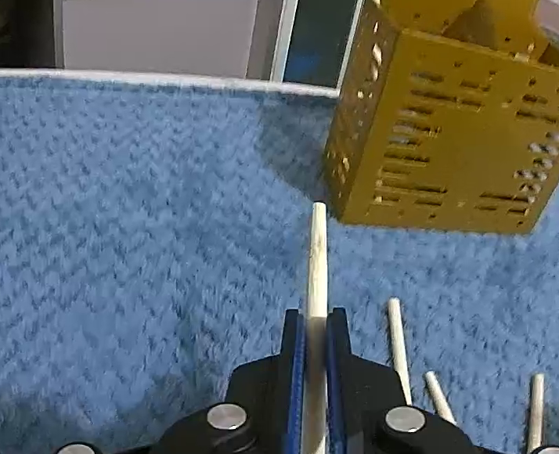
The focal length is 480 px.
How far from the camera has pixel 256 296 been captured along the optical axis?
247 mm

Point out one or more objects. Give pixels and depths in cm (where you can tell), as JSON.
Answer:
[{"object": "yellow perforated utensil holder", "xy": [459, 131], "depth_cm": 26.1}, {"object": "blue towel", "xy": [1, 240], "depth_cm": 24.1}, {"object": "pale chopstick", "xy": [315, 272]}]

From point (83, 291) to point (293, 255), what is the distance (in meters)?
0.117

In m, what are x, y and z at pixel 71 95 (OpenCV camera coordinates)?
(-0.174, -0.106, 0.365)

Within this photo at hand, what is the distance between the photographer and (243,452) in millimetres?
75

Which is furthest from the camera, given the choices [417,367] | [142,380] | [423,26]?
[423,26]

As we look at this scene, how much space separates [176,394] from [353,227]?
0.156 metres

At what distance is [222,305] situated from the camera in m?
0.238

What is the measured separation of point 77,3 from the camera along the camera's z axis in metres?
0.874

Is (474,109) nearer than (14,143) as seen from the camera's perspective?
Yes

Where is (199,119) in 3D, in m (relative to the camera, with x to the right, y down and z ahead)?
(-0.062, -0.082, 0.364)

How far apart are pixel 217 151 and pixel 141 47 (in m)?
0.866

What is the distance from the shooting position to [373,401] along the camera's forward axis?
86 millimetres

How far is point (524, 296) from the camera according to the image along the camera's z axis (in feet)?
0.905

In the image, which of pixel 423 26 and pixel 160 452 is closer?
pixel 160 452

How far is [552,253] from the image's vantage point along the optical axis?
0.315m

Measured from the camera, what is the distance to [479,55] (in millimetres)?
228

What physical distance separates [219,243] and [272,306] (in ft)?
0.170
